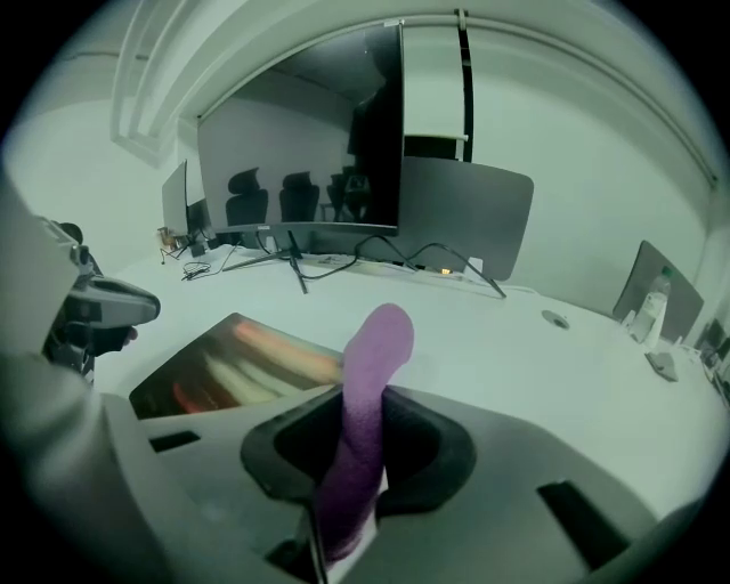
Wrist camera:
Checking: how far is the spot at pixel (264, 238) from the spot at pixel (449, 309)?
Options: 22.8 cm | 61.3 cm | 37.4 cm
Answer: 61.3 cm
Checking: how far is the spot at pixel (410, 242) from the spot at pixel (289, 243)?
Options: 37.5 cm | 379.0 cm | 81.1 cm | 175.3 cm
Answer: 37.5 cm
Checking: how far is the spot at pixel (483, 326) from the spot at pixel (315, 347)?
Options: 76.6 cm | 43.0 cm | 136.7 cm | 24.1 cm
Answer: 24.1 cm
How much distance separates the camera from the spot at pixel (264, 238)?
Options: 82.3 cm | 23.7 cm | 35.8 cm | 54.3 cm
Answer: 54.3 cm
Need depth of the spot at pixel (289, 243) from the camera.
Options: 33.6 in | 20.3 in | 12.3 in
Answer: 20.3 in
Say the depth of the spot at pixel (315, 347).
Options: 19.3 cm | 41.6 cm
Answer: 19.3 cm
